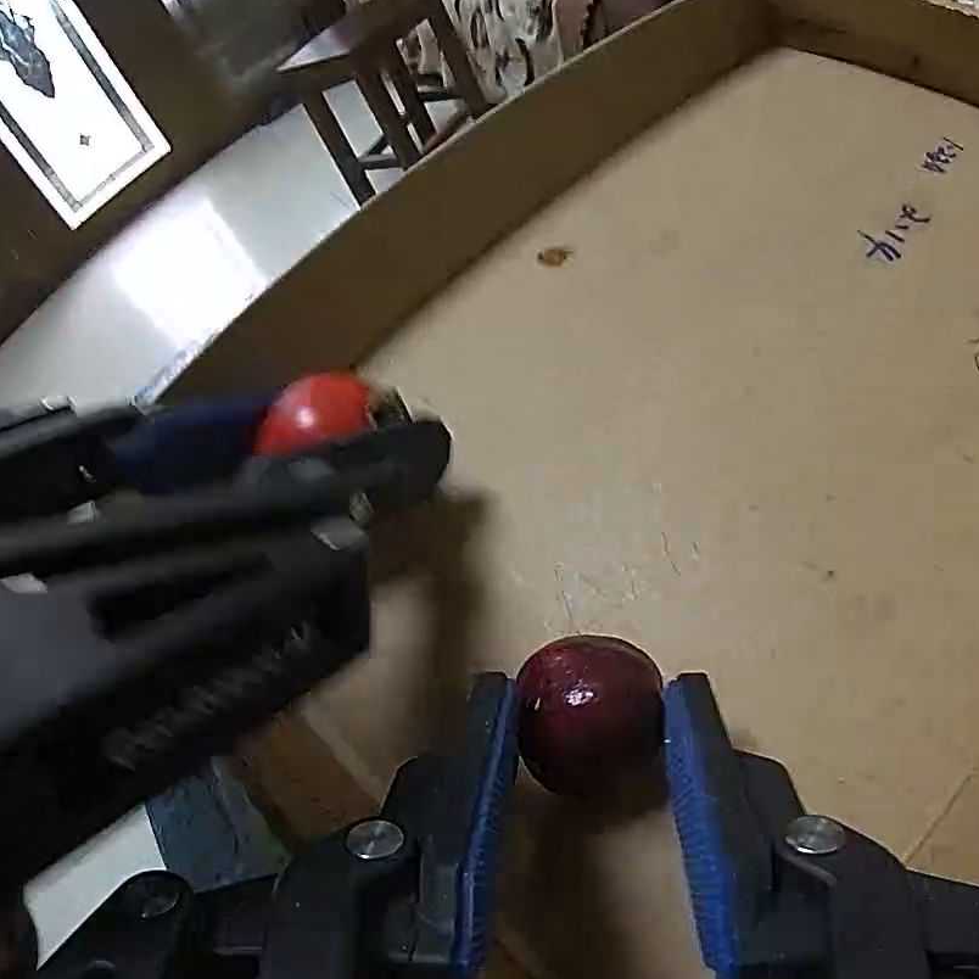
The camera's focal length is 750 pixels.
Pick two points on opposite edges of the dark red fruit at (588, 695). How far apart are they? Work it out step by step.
Physical span ≈ 2.8 cm
Opposite edges: (588, 635), (588, 796)
Span in pixels = 796 − 635 = 161 px
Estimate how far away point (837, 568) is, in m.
0.147
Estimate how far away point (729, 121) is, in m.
0.238
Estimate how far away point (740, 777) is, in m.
0.091
